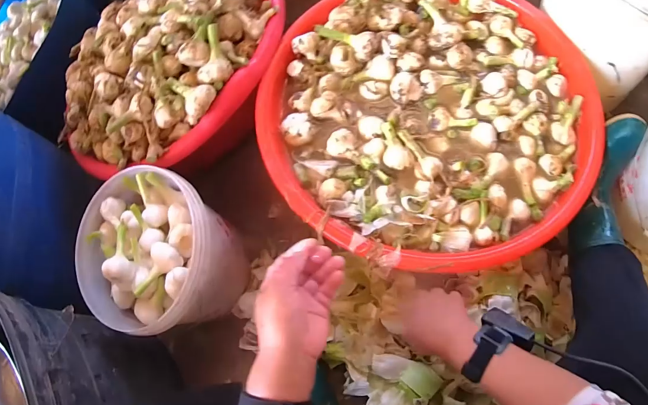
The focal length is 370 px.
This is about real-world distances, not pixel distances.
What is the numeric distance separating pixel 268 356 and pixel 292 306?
0.049 meters

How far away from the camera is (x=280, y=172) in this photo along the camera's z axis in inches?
21.64

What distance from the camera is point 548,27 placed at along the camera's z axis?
542 mm

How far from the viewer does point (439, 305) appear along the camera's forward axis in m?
0.416

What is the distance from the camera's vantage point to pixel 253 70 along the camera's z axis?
1.957 feet

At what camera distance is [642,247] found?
525mm

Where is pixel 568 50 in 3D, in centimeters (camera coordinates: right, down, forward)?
(44.4, -29.1, 52.1)

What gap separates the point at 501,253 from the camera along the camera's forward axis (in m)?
0.449

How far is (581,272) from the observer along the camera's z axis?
419 mm

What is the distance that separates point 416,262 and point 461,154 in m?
0.198

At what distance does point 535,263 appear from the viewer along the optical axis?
51.7cm

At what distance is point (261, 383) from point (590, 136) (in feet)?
1.981

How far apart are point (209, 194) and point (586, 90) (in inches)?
30.86

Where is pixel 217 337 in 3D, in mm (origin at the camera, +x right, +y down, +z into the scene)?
(-249, 302, 766)

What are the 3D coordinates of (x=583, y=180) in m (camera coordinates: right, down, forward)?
(0.396, -0.037, 0.458)

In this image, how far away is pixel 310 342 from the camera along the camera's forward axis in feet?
0.992
